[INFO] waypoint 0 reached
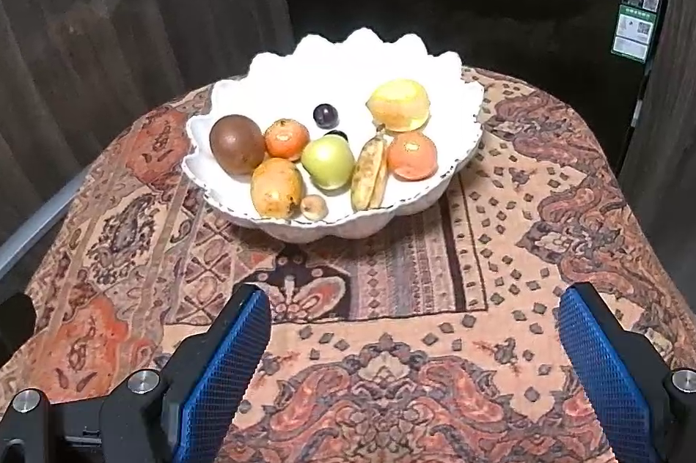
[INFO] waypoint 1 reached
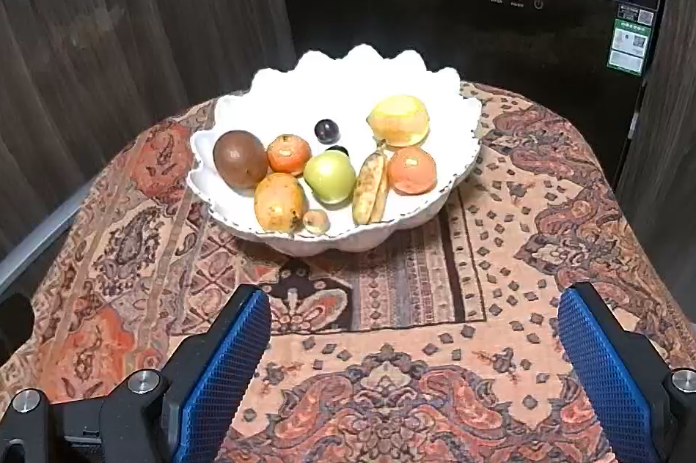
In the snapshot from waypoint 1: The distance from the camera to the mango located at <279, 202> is 382mm.
